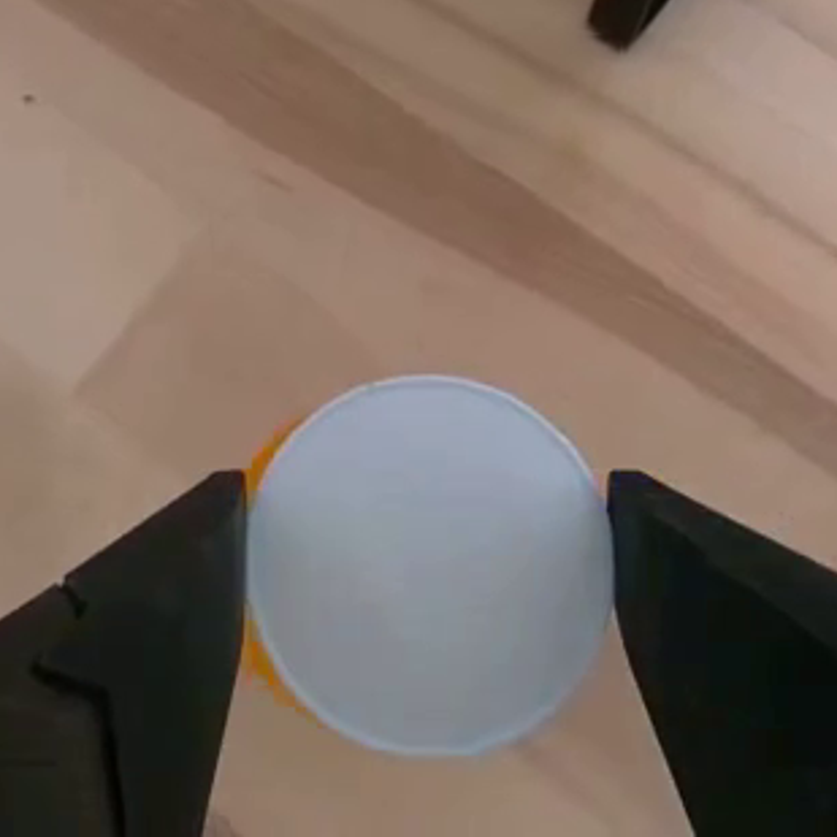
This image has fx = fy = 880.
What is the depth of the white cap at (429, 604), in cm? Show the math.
Actual size ≈ 4.4 cm
Edges: (429, 377), (429, 754)
Size in the image = 754 - 377 = 377 px
Distance from the camera = focal length · actual size / size in the image = 880 · 4.4 / 377 = 10.3 cm
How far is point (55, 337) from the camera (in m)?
0.188
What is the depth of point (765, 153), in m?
0.189
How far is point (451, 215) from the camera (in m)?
0.189
